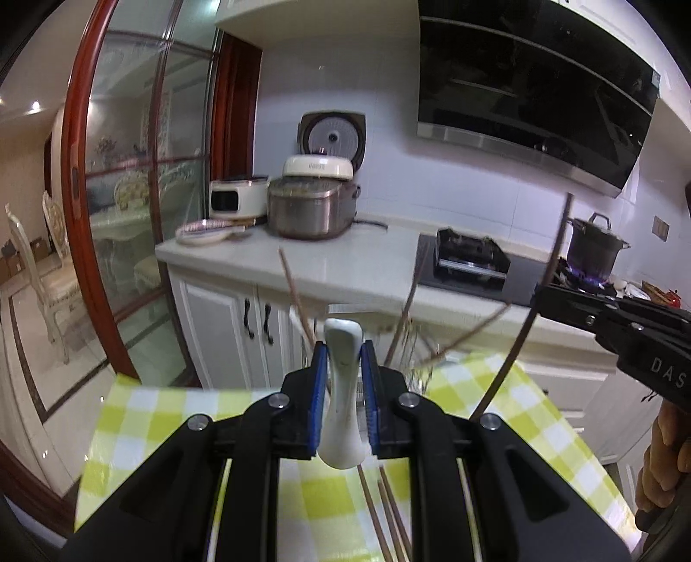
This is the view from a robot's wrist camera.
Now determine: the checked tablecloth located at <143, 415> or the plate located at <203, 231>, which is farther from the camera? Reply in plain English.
Looks like the plate.
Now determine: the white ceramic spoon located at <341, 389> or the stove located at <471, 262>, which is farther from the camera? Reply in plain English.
Looks like the stove.
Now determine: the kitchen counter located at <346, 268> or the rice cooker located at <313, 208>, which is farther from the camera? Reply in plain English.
Looks like the rice cooker.
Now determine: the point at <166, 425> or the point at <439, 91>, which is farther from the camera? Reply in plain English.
Looks like the point at <439, 91>.
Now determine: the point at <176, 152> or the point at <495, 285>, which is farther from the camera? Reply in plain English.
Looks like the point at <176, 152>.
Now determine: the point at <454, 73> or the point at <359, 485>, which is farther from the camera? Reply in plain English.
Looks like the point at <454, 73>.
